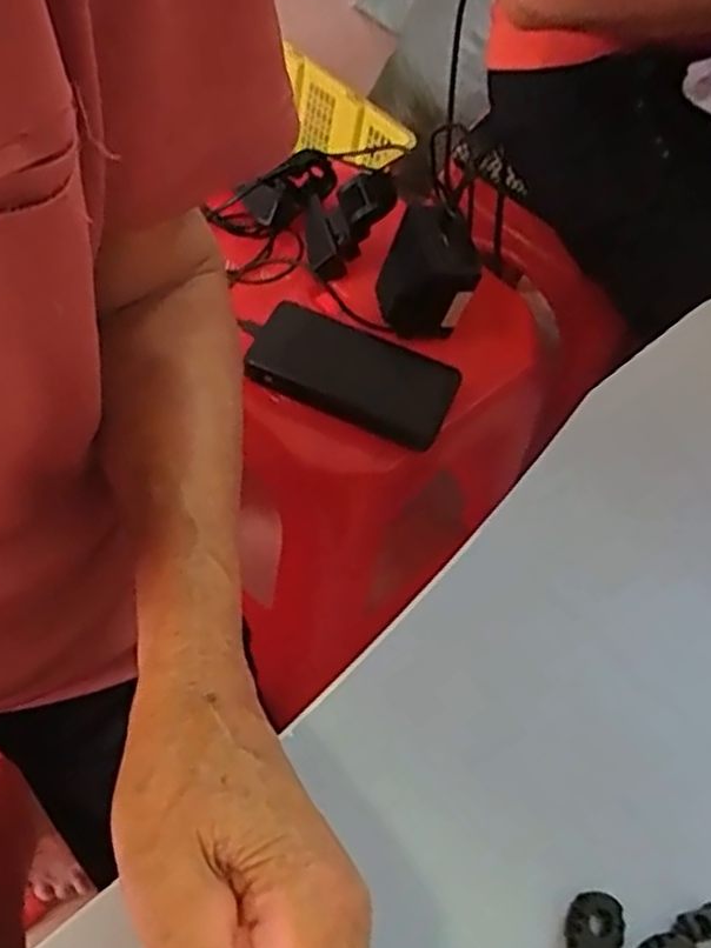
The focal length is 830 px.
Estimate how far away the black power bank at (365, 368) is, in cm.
64.7
